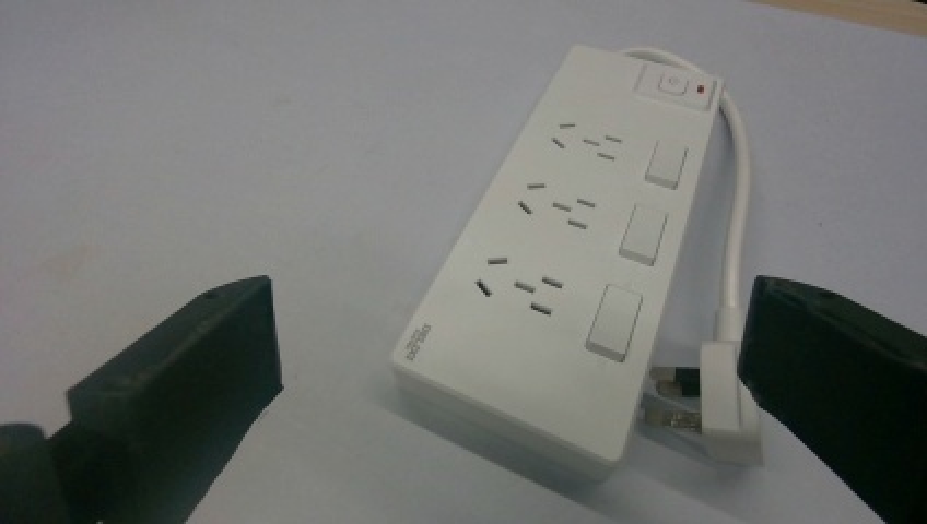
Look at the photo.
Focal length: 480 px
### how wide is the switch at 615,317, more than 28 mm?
nope

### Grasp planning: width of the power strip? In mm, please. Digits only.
85

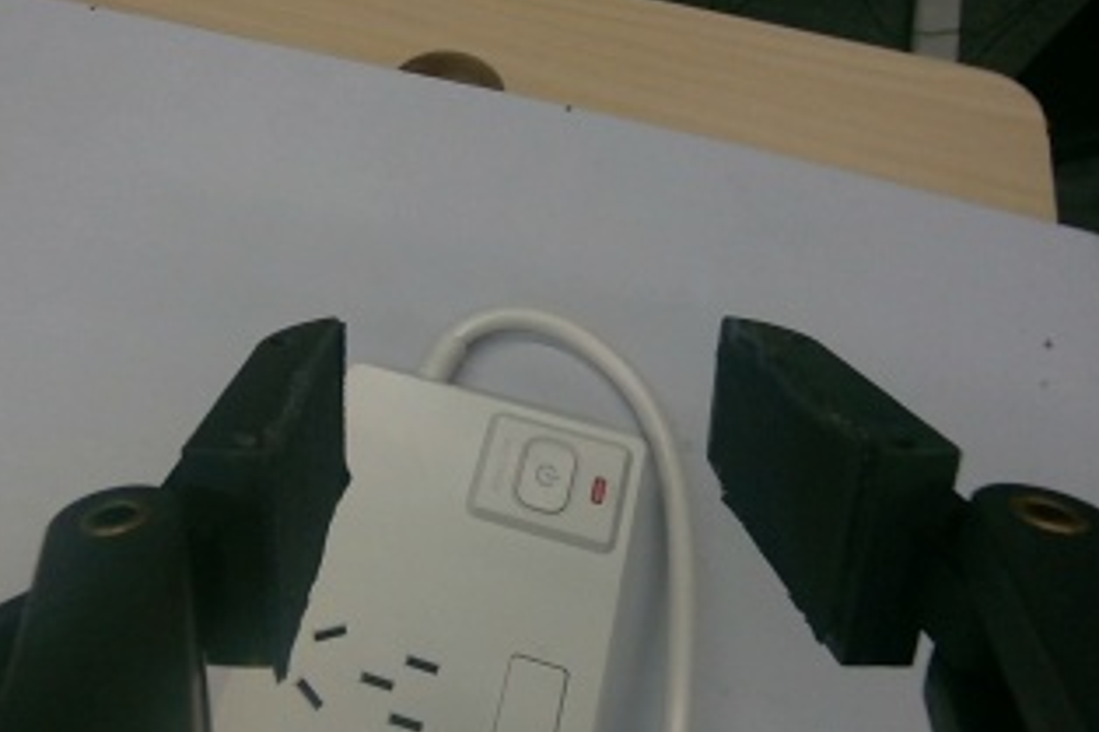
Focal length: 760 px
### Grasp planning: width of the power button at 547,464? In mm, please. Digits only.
14

